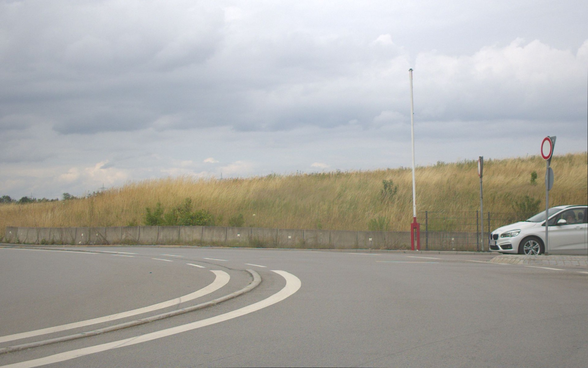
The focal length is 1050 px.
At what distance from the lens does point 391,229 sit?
40.1m

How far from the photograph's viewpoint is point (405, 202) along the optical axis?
1703 inches

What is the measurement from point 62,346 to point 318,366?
106 inches

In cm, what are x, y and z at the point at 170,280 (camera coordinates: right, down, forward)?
(-220, 179, 1891)

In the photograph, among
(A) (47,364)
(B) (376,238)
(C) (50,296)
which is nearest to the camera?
(A) (47,364)

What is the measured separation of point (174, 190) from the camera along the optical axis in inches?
1927

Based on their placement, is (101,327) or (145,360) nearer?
(145,360)

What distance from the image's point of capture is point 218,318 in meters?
12.8

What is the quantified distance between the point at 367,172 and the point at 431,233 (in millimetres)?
15087

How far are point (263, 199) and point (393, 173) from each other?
11.2 m

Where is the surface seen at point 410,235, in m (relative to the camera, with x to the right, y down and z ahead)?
(4.32, 2.02, 38.39)

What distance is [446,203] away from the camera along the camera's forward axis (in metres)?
46.3

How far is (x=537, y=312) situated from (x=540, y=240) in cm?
1529

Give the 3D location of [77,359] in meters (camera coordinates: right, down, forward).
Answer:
(-1.93, 1.60, 9.47)

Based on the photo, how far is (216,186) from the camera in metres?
50.5

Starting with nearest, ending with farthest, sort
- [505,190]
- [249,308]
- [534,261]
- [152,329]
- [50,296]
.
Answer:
[152,329]
[249,308]
[50,296]
[534,261]
[505,190]

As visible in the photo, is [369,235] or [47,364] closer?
[47,364]

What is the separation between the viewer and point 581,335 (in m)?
11.6

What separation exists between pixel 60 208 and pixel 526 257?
3303 cm

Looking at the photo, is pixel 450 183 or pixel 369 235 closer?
pixel 369 235

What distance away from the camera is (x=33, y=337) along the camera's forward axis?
35.7 feet

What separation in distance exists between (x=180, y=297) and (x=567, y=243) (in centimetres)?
1636

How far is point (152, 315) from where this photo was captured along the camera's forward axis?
13.1m
